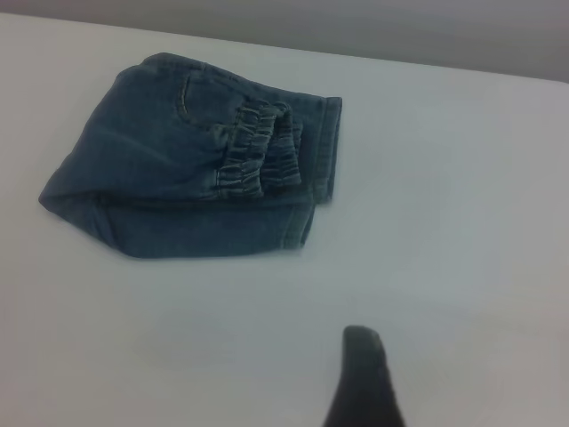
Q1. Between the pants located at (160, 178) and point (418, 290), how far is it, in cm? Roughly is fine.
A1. Roughly 28 cm in a straight line.

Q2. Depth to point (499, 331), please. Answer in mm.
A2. Somewhere near 489 mm.

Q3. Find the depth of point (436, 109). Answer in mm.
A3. Around 678 mm.

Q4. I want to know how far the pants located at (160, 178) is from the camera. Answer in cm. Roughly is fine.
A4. Approximately 55 cm.

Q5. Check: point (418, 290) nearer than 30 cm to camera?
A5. no

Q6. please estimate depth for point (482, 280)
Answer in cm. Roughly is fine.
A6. The depth is 52 cm.

